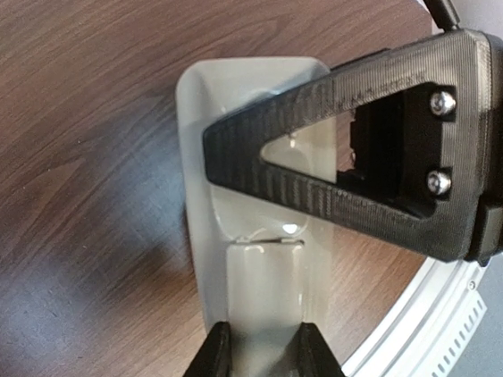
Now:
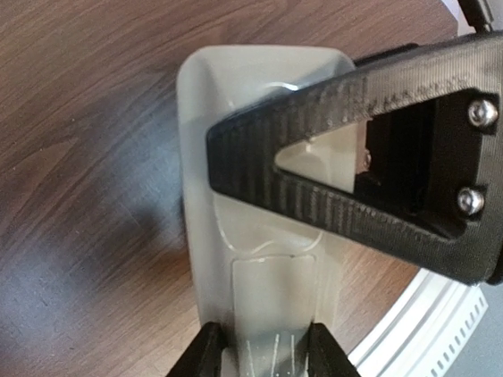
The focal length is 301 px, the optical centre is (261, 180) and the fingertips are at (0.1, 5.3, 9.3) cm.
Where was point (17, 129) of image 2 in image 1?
[26, 150]
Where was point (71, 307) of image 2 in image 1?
[80, 318]
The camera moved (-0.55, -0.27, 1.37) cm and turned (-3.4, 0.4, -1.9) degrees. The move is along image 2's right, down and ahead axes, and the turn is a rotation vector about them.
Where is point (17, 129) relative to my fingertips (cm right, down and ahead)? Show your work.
In image 1: (26, 150)
Lens distortion: too large to triangulate
Depth by eye: about 17.5 cm
Right of the camera: about -18.6 cm
Down from the camera: about -3.9 cm
From the fingertips = (right, down, depth) - fingertips = (-18.6, -3.9, 17.5) - (0.1, 5.3, 9.3) = (-18.7, -9.2, 8.2) cm
Between the fingers? no
